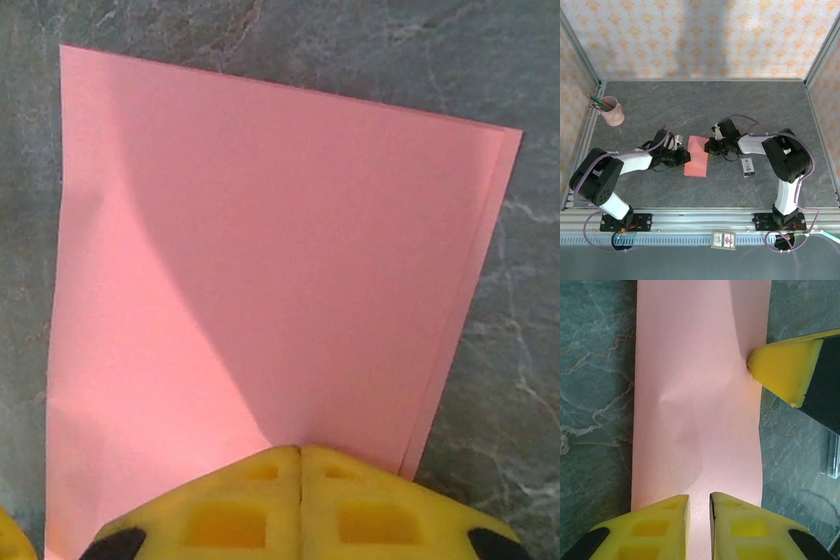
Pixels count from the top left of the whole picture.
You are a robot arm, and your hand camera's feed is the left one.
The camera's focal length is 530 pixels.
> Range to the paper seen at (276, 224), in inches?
3.6 inches
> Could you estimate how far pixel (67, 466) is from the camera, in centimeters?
16.1 centimeters
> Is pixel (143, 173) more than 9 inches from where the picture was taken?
nope
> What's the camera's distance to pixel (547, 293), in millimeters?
64 millimeters
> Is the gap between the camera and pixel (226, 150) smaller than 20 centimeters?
yep
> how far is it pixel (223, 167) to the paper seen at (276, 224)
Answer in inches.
0.7 inches
